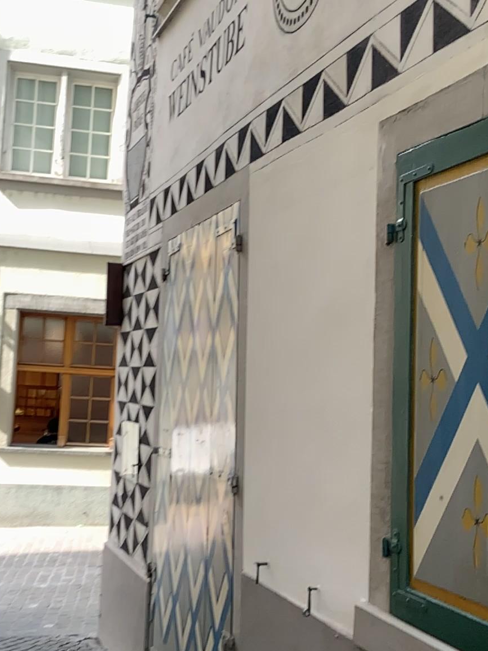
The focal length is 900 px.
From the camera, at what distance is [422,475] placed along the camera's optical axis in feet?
9.17

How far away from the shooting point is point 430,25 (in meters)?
2.83

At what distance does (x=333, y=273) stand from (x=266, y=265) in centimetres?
71

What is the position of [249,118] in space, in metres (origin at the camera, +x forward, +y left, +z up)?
(4.43, -0.03, 1.02)

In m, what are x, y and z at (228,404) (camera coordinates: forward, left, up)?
(4.57, 0.08, -0.40)

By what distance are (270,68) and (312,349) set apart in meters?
1.42

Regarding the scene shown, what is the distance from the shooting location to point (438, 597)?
2663 millimetres

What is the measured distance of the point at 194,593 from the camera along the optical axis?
483 cm

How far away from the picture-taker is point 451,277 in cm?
268

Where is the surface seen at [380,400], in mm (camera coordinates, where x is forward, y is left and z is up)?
(3067, -468, -257)

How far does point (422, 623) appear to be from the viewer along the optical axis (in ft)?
8.97

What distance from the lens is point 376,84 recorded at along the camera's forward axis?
319 centimetres

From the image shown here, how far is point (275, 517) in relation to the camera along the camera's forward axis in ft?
12.9

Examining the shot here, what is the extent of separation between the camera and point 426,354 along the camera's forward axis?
2818 mm
